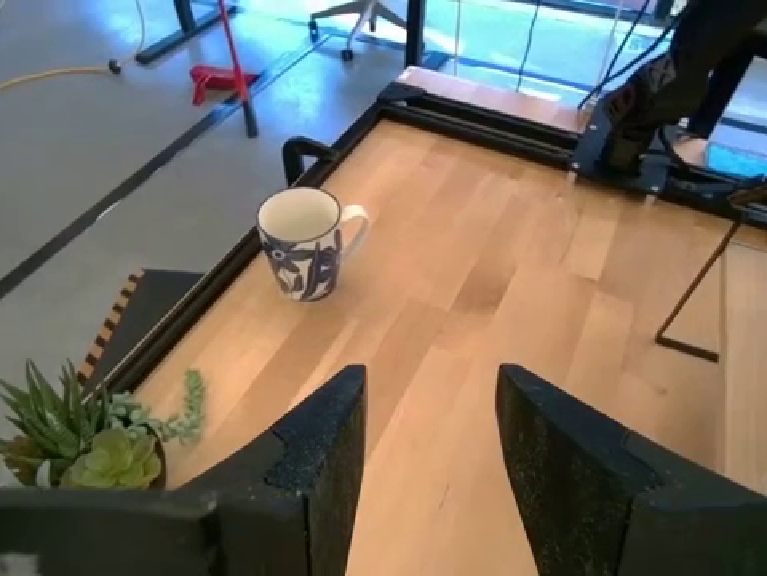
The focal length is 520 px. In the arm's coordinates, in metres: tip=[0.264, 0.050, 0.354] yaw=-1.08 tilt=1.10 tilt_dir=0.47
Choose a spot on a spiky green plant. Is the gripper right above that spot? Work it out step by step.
Spiky green plant: at (119, 464)
Going straight down, the gripper lands: below the picture
Gap right in the picture ≈ -0.202 m
Gap up in the picture ≈ 0.112 m
Picture right, in the arm's axes = (cos(yaw), sin(yaw)) = (cos(-1.08), sin(-1.08)) = (0.471, -0.882)
Picture up, in the arm's axes = (-sin(yaw), cos(yaw)) = (0.882, 0.471)
Move = gap right × picture right + gap up × picture up = -0.202 × (0.471, -0.882) + 0.112 × (0.882, 0.471) = (0.004, 0.231) m
Goal = tip + move = (0.264, 0.050) + (0.004, 0.231) = (0.268, 0.281) m
Length of the move = √(0.004² + 0.231²) = 0.231 m
Lined up (within 0.02 m)? 0.231 ≥ 0.02, so no
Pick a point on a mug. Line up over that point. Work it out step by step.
Mug: at (301, 216)
Going straight down, the gripper lands: below the picture
Gap right in the picture ≈ -0.086 m
Gap up in the picture ≈ 0.366 m
Picture right, in the arm's axes = (cos(yaw), sin(yaw)) = (cos(-1.08), sin(-1.08)) = (0.471, -0.882)
Picture up, in the arm's axes = (-sin(yaw), cos(yaw)) = (0.882, 0.471)
Move = gap right × picture right + gap up × picture up = -0.086 × (0.471, -0.882) + 0.366 × (0.882, 0.471) = (0.282, 0.248) m
Goal = tip + move = (0.264, 0.050) + (0.282, 0.248) = (0.546, 0.298) m
Length of the move = √(0.282² + 0.248²) = 0.376 m
Lined up before the move (within 0.02 m)? 0.376 ≥ 0.02, so no
